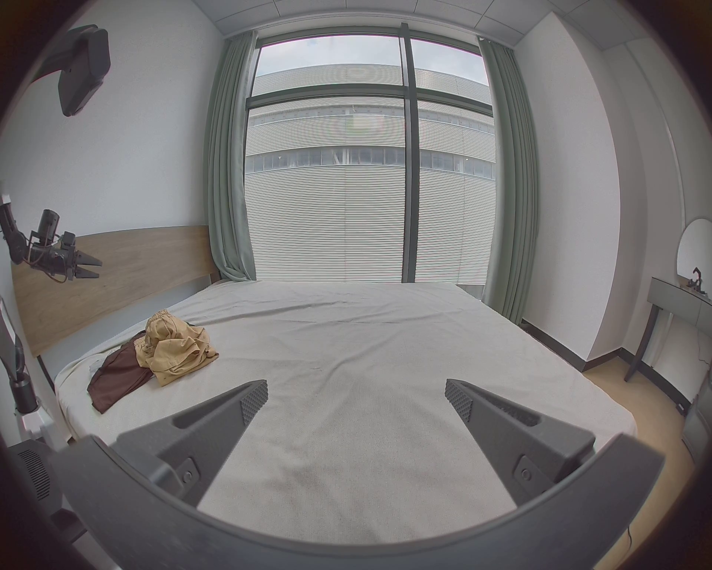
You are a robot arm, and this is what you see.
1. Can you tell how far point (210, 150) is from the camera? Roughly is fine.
I'd estimate 1.1 m.
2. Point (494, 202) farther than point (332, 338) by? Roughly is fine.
I'd say 0.6 m.
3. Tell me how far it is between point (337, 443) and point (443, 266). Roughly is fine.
About 1.5 m.
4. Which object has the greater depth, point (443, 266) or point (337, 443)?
Point (443, 266) is further away.
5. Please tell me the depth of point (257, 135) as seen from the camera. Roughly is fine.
Its depth is about 1.3 m.
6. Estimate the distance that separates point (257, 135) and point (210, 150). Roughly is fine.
The distance is about 0.4 m.
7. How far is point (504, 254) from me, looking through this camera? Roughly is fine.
I'd estimate 1.3 m.
